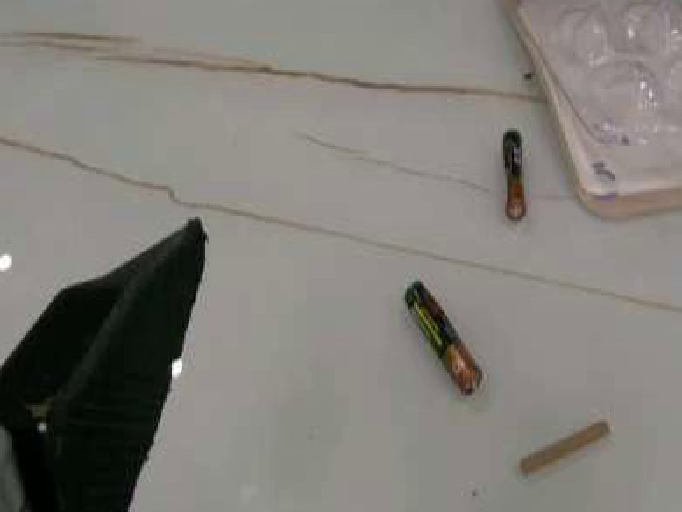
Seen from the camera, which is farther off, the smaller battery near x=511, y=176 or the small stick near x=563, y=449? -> the smaller battery
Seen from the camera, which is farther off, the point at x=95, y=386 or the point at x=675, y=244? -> the point at x=675, y=244
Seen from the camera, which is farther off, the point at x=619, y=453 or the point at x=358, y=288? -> the point at x=358, y=288
